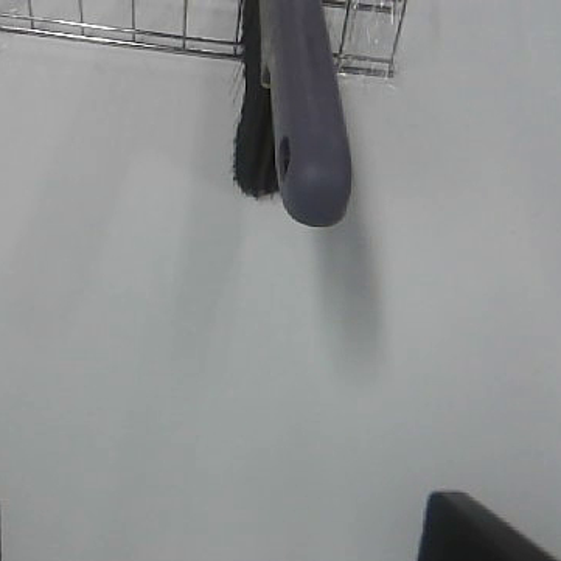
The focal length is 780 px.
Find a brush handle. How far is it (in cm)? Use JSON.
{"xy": [310, 128], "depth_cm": 30.3}
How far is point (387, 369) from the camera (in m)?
0.413
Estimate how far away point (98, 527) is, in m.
0.360
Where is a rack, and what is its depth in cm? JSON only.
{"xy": [179, 27], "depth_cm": 57.3}
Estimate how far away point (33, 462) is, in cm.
37.6
